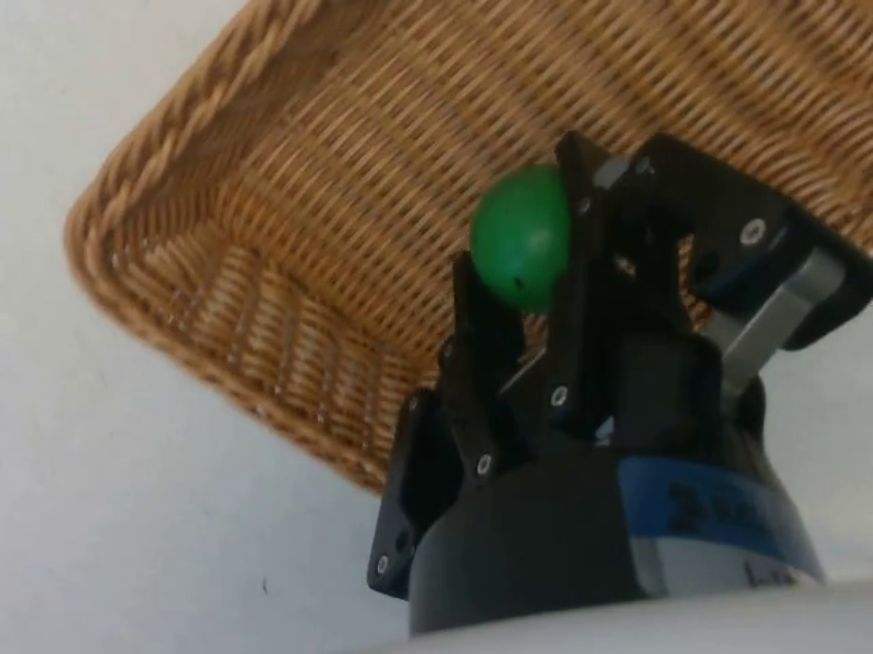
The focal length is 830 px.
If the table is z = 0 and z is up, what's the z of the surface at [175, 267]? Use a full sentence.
Measured up from the table, the surface at [175, 267] is at 4.3 cm.
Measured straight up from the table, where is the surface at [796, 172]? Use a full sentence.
Relative to the table, the height of the surface at [796, 172] is 1.6 cm.
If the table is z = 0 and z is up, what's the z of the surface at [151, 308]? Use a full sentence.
Measured up from the table, the surface at [151, 308] is at 5.9 cm.
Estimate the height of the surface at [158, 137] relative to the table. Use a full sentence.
Relative to the table, the height of the surface at [158, 137] is 6.2 cm.
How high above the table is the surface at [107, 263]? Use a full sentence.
The surface at [107, 263] is 6.1 cm above the table.
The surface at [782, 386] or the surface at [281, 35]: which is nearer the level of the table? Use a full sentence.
The one that's lower is the surface at [782, 386].
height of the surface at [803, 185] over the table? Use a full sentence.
Relative to the table, the height of the surface at [803, 185] is 1.7 cm.
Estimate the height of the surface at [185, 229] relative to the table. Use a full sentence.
Relative to the table, the height of the surface at [185, 229] is 2.9 cm.
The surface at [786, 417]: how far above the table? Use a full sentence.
The surface at [786, 417] is 0.0 cm above the table.
